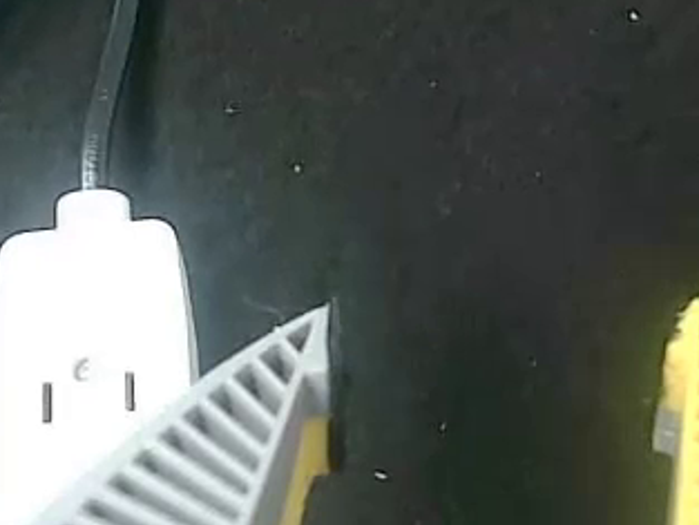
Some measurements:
Please tell me the depth of point (456,309) as seen from the camera. Report lengths in cm. No need to be exact. Format: JSON
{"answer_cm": 19}
What's the range from the camera to the white outlet socket seen at (81,363)? Report lengths in cm. No need to be exact. Format: JSON
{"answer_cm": 17}
what depth is point (88,161) at
Report lengths in cm. No need to be exact. Format: JSON
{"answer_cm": 19}
For this image, is point (34,369) less than 10 cm away from the camera? Format: JSON
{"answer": false}
Distance of point (362,54) from the lens? Report lengths in cm. No need to be exact. Format: JSON
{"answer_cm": 21}
So how far is point (443,512) from point (202,347)? Report lengths in cm. No need to be exact. Format: JSON
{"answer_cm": 5}
the depth at point (202,347)? Report lengths in cm. No need to be exact. Format: JSON
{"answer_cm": 19}
